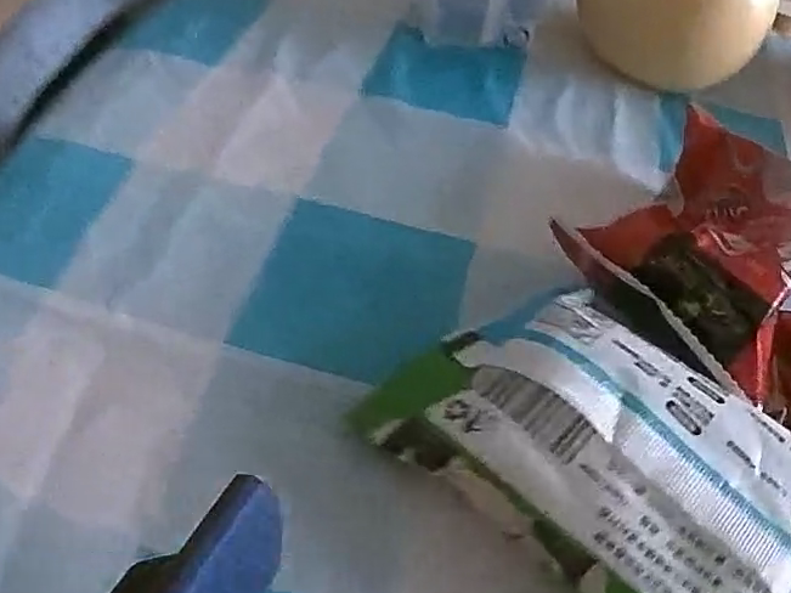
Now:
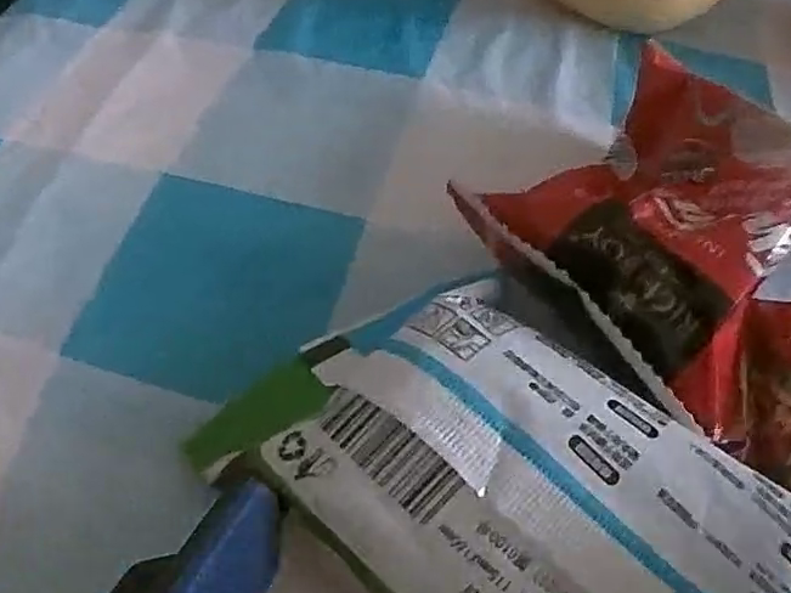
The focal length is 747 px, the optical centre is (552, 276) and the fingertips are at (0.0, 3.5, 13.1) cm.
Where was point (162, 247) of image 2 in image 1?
[304, 258]
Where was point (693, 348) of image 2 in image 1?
[741, 343]
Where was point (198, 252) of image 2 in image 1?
[336, 263]
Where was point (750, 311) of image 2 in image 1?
[779, 318]
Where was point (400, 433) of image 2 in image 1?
[546, 396]
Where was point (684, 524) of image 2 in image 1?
[747, 465]
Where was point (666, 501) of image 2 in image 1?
[733, 448]
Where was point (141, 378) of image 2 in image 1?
[302, 363]
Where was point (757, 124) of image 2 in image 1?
[782, 172]
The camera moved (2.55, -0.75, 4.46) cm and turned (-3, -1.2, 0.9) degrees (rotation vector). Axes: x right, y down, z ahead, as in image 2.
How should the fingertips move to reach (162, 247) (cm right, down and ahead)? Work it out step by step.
Same point in image 1: (304, 258)
Lens distortion: too large to triangulate
Depth ~ 15.5 cm
Right of the camera ~ -9.0 cm
Down from the camera ~ -0.7 cm
From the fingertips = (right, down, depth) - fingertips = (-9.0, -0.7, 15.5) - (0.0, 3.5, 13.1) = (-9.0, -4.2, 2.4) cm
Between the fingers? no
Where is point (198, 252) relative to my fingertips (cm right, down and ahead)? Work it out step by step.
Same point in image 1: (336, 263)
Lens distortion: too large to triangulate
Depth ~ 15.6 cm
Right of the camera ~ -8.0 cm
Down from the camera ~ -0.6 cm
From the fingertips = (right, down, depth) - fingertips = (-8.0, -0.6, 15.6) - (0.0, 3.5, 13.1) = (-8.0, -4.1, 2.5) cm
Between the fingers? no
